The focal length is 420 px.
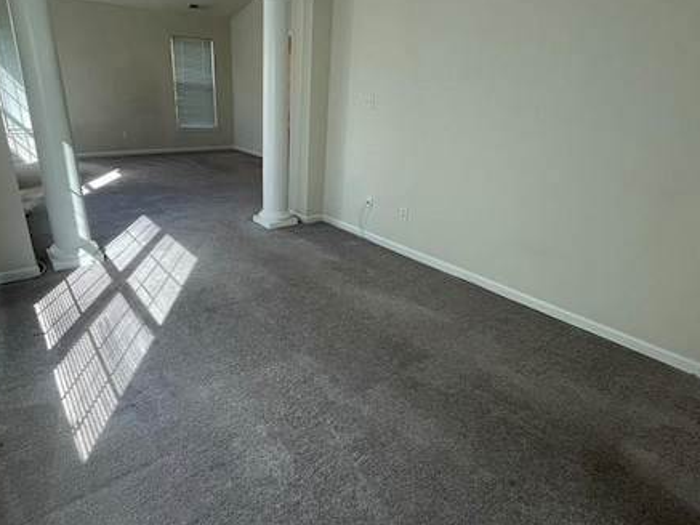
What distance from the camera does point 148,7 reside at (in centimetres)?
670

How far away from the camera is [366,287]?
9.76 feet

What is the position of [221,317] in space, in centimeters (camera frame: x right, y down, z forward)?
(-77, 32, 244)

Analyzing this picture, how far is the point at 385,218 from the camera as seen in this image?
367 cm

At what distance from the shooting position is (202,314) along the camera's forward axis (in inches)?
96.5

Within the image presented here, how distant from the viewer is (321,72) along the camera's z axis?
12.2 feet

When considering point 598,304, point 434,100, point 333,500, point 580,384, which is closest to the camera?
point 333,500

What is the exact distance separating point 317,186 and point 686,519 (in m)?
3.39

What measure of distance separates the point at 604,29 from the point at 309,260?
7.54 feet

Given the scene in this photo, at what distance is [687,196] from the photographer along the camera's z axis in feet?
7.04

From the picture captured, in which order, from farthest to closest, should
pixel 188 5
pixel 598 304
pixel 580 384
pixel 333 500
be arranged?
pixel 188 5, pixel 598 304, pixel 580 384, pixel 333 500

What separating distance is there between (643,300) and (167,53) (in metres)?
7.92

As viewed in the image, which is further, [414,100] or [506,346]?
[414,100]

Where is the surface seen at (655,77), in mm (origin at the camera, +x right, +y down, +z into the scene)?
(1450, -892, 2116)

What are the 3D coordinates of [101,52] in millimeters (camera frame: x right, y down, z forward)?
(-4167, -3522, 6558)

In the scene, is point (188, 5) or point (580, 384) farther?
point (188, 5)

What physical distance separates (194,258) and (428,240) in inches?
72.6

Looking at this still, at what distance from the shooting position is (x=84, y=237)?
295cm

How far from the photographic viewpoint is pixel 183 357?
2062 millimetres

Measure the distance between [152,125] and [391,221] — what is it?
5947 millimetres

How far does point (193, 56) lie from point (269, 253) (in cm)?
610

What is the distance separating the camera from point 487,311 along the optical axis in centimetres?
278

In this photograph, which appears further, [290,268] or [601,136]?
[290,268]
